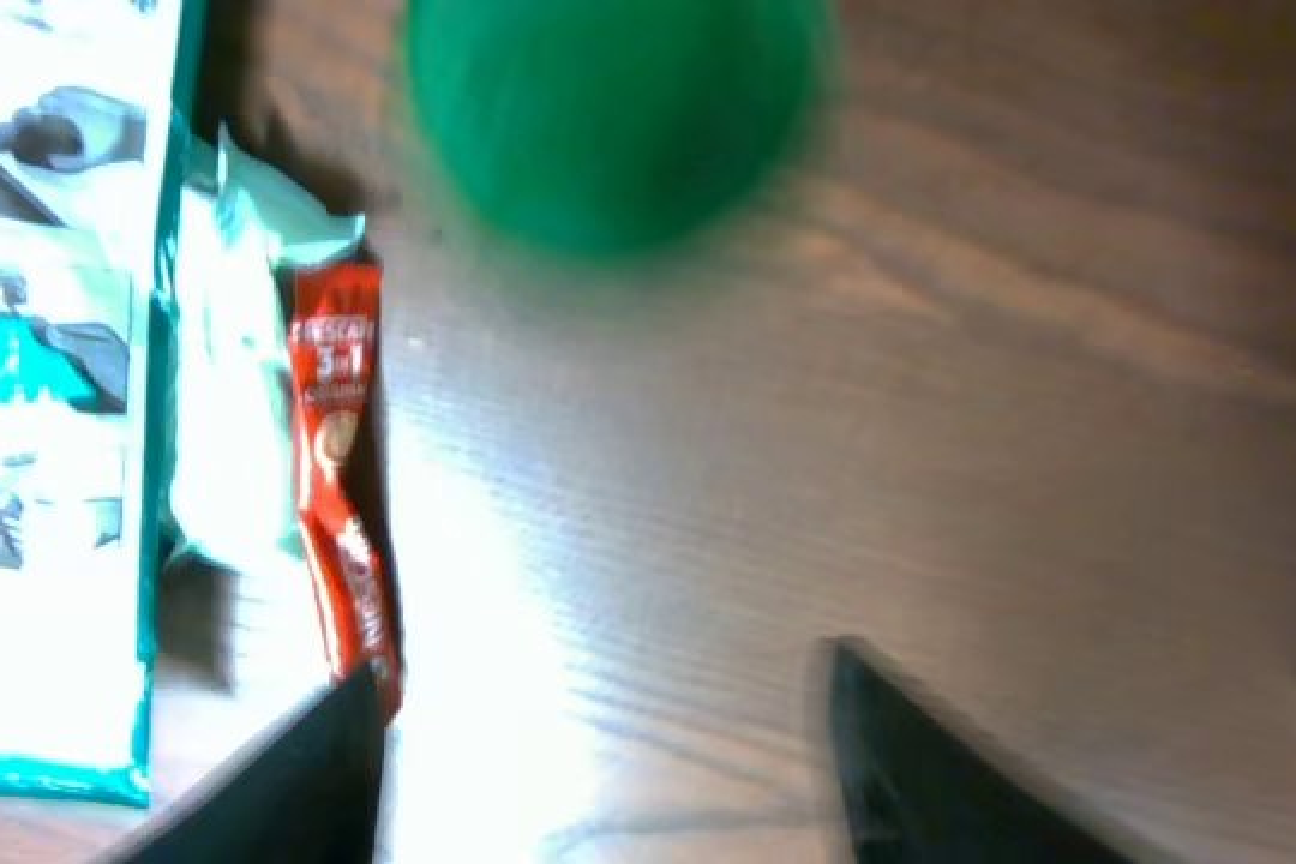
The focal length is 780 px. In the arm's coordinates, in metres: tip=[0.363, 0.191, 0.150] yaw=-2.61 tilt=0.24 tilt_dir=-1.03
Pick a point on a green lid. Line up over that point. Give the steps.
Green lid: pixel (613, 111)
Going straight down, the gripper lands at: (592, 442)
Offset right in the picture ≈ 0.005 m
Offset up in the picture ≈ 0.100 m
Picture right, in the arm's axes = (cos(yaw), sin(yaw)) = (cos(-2.61), sin(-2.61)) = (-0.862, -0.507)
Picture up, in the arm's axes = (-sin(yaw), cos(yaw)) = (0.507, -0.862)
Move = offset right · picture right + offset up · picture up = 0.005 · (-0.862, -0.507) + 0.100 · (0.507, -0.862) = (0.046, -0.089) m
New position = tip + move = (0.363, 0.191) + (0.046, -0.089) = (0.409, 0.102) m
Distance to move = √(0.046² + (-0.089)²) = 0.100 m
Lined up before moving (within 0.02 m)? 0.100 ≥ 0.02, so no
